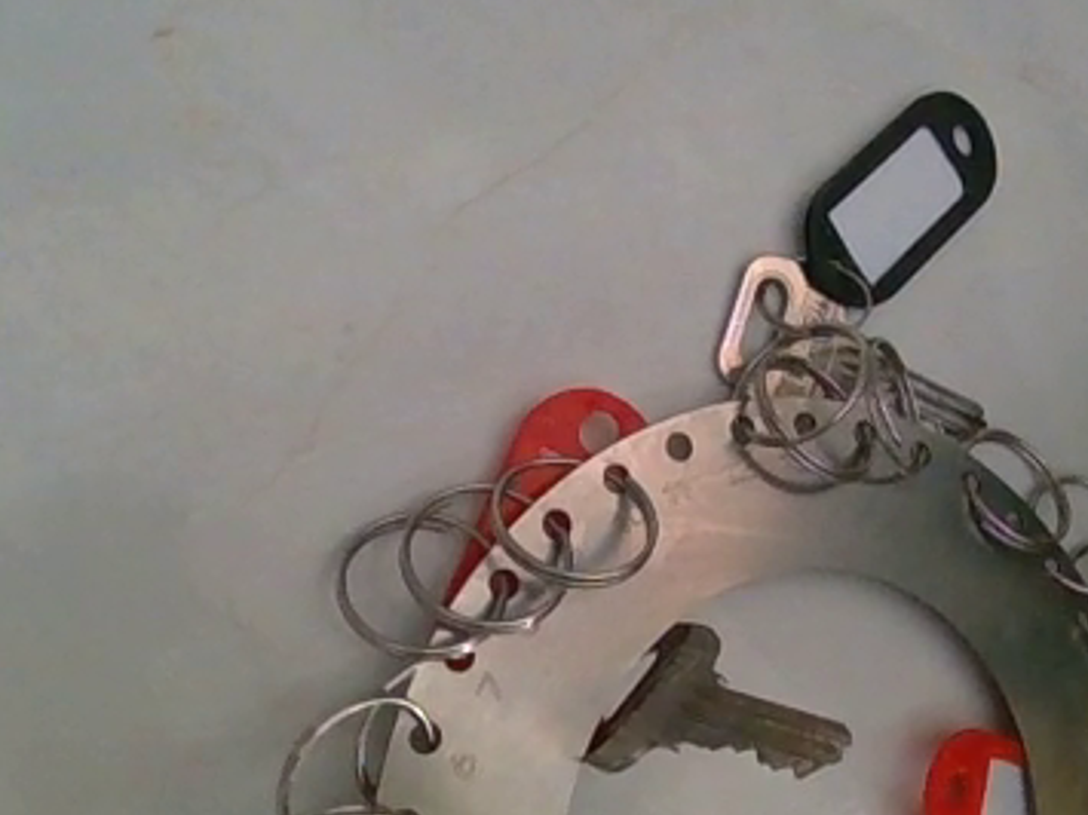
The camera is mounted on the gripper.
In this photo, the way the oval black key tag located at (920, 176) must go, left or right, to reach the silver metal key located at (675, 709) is left.
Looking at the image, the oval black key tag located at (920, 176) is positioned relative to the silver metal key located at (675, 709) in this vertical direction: up.
